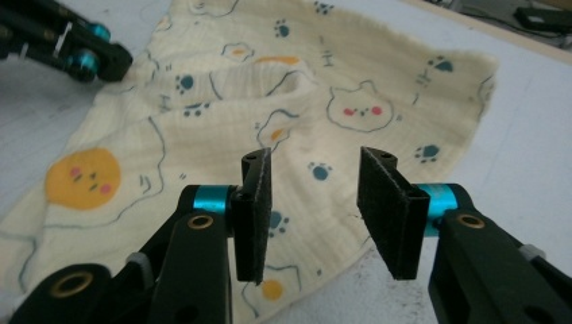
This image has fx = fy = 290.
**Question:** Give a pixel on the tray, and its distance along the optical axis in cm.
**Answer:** can't see any tray

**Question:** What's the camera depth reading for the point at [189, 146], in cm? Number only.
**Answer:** 18.1

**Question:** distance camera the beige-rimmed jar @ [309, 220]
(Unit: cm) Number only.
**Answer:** not in the image

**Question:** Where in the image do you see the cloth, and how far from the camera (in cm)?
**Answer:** [270, 87], 20.7 centimetres

